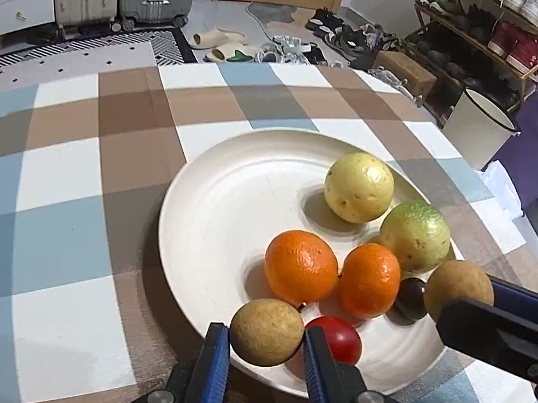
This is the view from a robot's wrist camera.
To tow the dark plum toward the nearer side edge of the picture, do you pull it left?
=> no
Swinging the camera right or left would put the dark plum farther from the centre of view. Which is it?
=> left
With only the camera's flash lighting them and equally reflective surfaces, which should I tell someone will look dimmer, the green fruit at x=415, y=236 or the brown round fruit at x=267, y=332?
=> the green fruit
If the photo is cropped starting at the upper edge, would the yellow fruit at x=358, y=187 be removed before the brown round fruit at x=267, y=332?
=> yes
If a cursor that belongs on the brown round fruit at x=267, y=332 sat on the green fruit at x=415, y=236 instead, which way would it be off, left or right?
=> right
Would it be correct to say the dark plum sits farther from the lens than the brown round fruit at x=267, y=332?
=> yes
